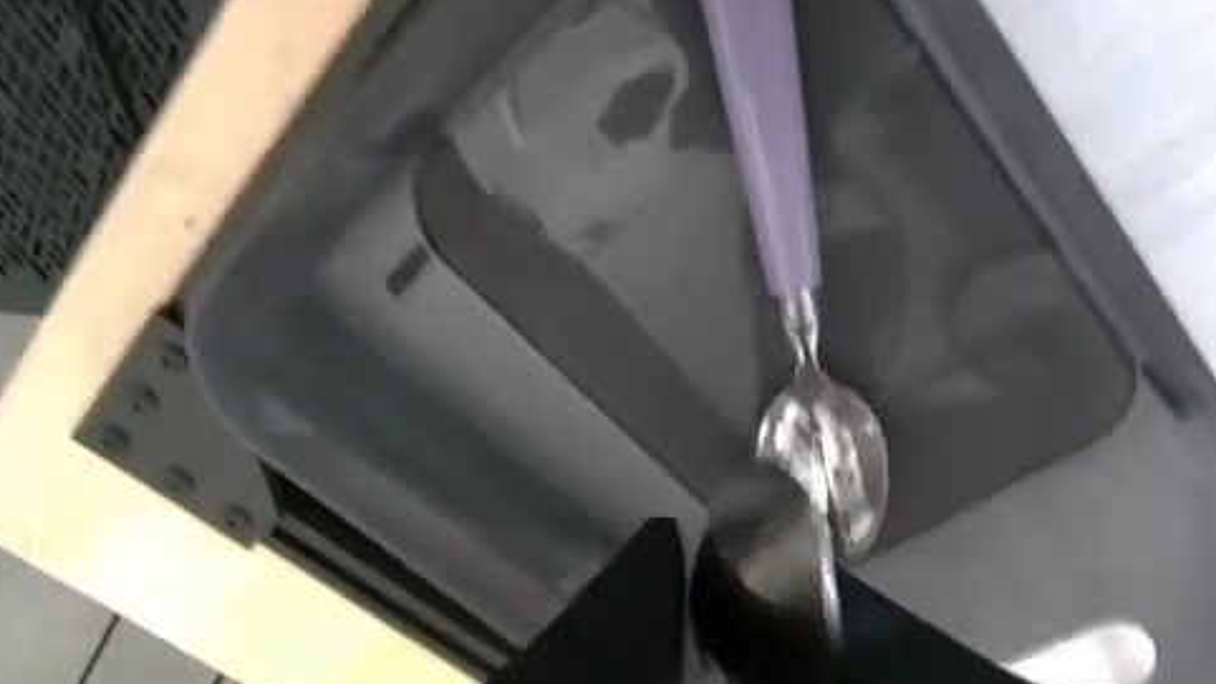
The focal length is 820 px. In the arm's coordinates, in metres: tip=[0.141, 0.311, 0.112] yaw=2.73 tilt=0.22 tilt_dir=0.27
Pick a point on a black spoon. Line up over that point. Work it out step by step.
Black spoon: pixel (768, 596)
Going straight down, the gripper lands at: (753, 269)
Error right in the image ≈ 0.007 m
Error up in the image ≈ 0.011 m (measured parallel to the ground, though from here the point appears below the landing spot)
Image right, in the arm's axes = (cos(yaw), sin(yaw)) = (cos(2.73), sin(2.73)) = (-0.916, 0.400)
Image up, in the arm's axes = (-sin(yaw), cos(yaw)) = (-0.400, -0.916)
Move = error right × image right + error up × image up = 0.007 × (-0.916, 0.400) + 0.011 × (-0.400, -0.916) = (-0.011, -0.007) m
New position = tip + move = (0.141, 0.311) + (-0.011, -0.007) = (0.130, 0.304) m
Distance to move = √((-0.011)² + (-0.007)²) = 0.013 m
Already lined up (within 0.02 m)? 0.013 < 0.02, so yes
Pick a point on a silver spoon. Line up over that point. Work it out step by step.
Silver spoon: pixel (826, 442)
Going straight down, the gripper lands at: (753, 269)
Error right in the image ≈ 0.025 m
Error up in the image ≈ -0.049 m
Image right, in the arm's axes = (cos(yaw), sin(yaw)) = (cos(2.73), sin(2.73)) = (-0.916, 0.400)
Image up, in the arm's axes = (-sin(yaw), cos(yaw)) = (-0.400, -0.916)
Move = error right × image right + error up × image up = 0.025 × (-0.916, 0.400) + (-0.049) × (-0.400, -0.916) = (-0.003, 0.055) m
New position = tip + move = (0.141, 0.311) + (-0.003, 0.055) = (0.138, 0.366) m
Distance to move = √((-0.003)² + 0.055²) = 0.055 m
Already lined up (within 0.02 m)? 0.055 ≥ 0.02, so no
